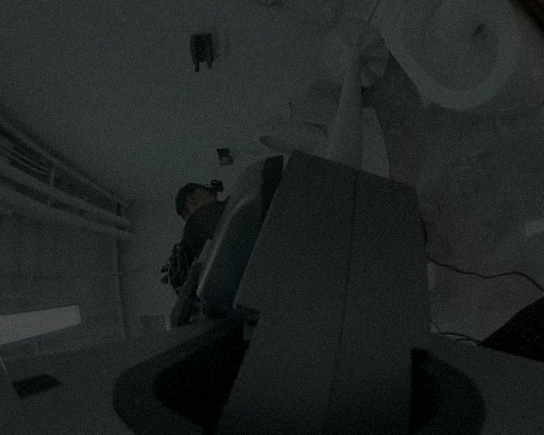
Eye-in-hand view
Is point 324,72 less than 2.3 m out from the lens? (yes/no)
yes

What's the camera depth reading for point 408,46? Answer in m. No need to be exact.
Roughly 0.5 m.

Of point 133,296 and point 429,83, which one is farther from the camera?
I think point 133,296.

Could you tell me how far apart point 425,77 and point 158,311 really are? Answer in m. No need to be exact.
approx 3.7 m

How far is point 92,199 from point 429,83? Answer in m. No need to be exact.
Close to 3.5 m.

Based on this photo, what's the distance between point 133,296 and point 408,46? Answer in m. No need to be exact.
Estimated: 3.9 m.

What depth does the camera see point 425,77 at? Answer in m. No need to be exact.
Approximately 0.5 m.

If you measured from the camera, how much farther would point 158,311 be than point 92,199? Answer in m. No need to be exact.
My estimate is 0.4 m.

